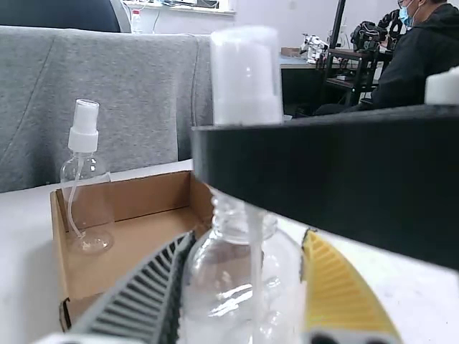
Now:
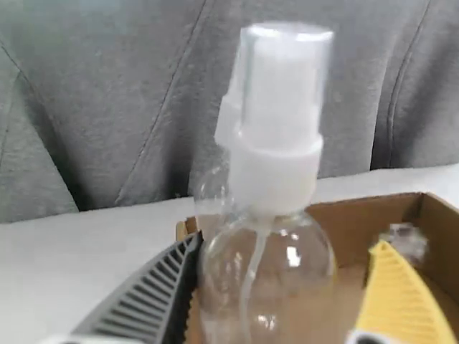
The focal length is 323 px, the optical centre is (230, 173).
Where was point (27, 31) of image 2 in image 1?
out of view
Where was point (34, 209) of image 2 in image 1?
out of view
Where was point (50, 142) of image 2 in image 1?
out of view
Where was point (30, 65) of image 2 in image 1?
out of view
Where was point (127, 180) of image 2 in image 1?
out of view
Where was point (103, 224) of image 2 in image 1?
out of view
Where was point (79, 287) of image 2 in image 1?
out of view
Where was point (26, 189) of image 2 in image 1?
out of view
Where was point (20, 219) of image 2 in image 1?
out of view
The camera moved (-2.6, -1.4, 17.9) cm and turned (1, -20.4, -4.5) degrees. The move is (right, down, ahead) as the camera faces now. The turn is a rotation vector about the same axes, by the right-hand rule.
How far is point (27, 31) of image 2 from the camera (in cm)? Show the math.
Same point in image 1: out of view, so can't triangulate
Estimated depth ≈ 30.6 cm
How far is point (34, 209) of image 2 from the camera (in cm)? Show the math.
Same point in image 1: out of view, so can't triangulate
Estimated depth ≈ 37.3 cm
